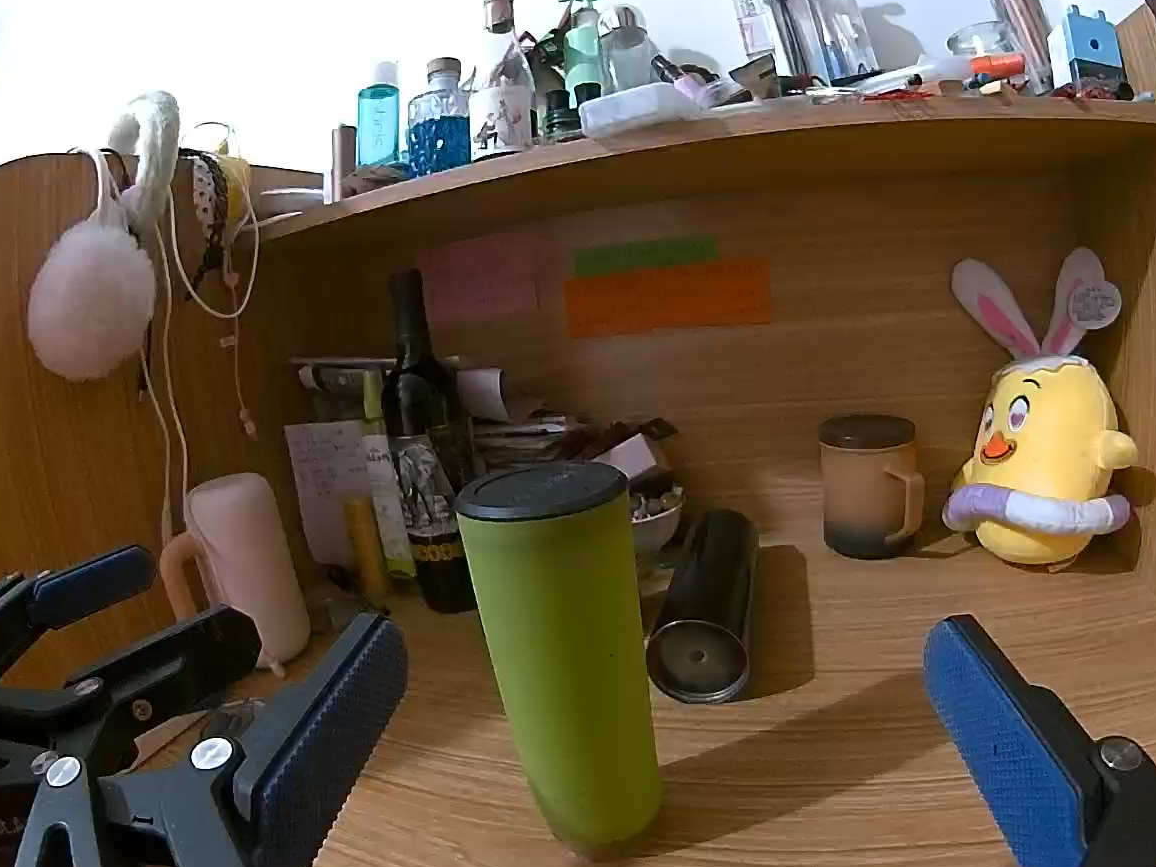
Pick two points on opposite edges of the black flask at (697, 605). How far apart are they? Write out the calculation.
True size ~ 5.9 cm
Opposite edges: (661, 603), (752, 608)
Apparent size = sqrt((752 - 661)**2 + (608 - 603)**2) = 91 px
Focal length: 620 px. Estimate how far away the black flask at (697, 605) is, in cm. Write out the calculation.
Depth = focal length * true size / apparent size = 620 * 5.9 / 91 = 40.2 cm
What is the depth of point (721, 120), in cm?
34.1
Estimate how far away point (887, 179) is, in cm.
51.8
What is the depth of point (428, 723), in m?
0.36
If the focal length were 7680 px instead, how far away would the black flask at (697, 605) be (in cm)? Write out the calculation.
Depth = focal length * true size / apparent size = 7680 * 5.9 / 91 = 497.9 cm
